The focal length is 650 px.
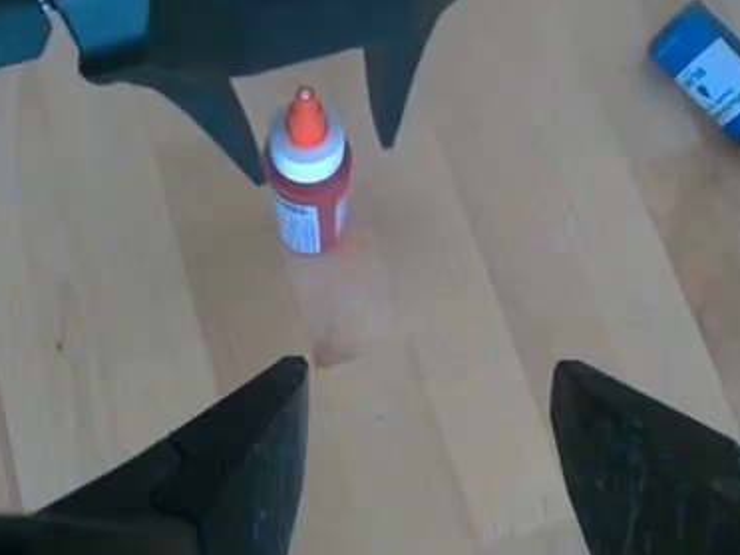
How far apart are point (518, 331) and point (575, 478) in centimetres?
22.4

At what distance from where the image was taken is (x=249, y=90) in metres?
0.339

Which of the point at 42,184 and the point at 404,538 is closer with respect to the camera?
the point at 404,538

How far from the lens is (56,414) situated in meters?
0.291

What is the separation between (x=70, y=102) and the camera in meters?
0.331

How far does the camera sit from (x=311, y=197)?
0.837ft

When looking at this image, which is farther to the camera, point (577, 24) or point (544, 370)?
point (577, 24)

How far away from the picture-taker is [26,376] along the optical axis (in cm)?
29.4

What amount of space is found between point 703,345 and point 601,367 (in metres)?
0.054

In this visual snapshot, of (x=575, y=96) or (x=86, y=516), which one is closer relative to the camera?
(x=86, y=516)

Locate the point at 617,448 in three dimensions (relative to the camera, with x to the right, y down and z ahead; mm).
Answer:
(32, 22, 81)

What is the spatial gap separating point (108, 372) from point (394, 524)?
149mm

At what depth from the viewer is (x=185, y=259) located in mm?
313

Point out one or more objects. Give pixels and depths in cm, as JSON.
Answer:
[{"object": "bottle", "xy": [309, 189], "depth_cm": 24.9}]

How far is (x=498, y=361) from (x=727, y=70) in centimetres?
18.7

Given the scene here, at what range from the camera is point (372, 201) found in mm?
327

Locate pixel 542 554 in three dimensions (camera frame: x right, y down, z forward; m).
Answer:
(0.078, 0.126, 0.289)

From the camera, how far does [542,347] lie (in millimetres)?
313
